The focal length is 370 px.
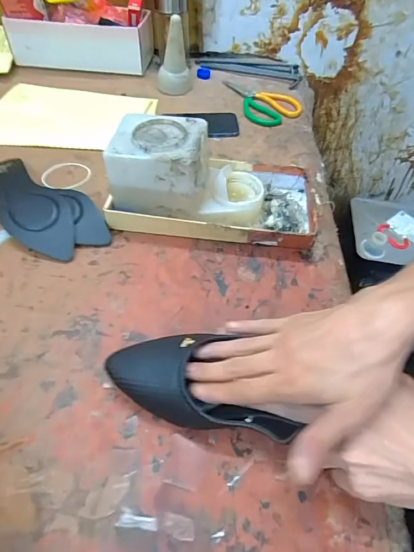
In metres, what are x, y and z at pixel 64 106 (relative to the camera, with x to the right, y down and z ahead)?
(-0.279, -0.333, 0.701)

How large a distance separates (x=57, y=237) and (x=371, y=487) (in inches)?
16.62

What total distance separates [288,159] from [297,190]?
9.7 cm

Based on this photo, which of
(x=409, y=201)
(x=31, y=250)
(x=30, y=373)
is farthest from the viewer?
(x=409, y=201)

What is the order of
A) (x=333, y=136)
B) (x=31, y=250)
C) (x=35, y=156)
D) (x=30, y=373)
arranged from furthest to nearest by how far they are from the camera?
(x=333, y=136)
(x=35, y=156)
(x=31, y=250)
(x=30, y=373)

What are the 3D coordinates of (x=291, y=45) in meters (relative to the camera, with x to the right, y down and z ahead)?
(0.199, -0.544, 0.821)

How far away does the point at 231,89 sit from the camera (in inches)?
29.95

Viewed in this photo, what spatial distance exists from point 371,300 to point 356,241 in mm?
769

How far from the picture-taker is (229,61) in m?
0.82

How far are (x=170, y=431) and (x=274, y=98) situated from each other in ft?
2.13

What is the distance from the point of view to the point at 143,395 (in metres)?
0.36

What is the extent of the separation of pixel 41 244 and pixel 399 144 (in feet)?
3.25

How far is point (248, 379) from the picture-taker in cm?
34.0

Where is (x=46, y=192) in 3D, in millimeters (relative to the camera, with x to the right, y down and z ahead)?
(-227, -120, 522)

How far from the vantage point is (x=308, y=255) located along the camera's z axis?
492 mm

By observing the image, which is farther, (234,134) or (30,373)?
(234,134)

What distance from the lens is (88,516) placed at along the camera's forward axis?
1.081 ft

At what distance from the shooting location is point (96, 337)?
1.374 feet

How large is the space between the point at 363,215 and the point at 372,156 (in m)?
0.18

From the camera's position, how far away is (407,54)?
2.698 feet

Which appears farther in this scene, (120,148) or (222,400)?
(120,148)

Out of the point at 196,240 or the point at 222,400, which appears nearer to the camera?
the point at 222,400

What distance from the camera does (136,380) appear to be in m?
0.36
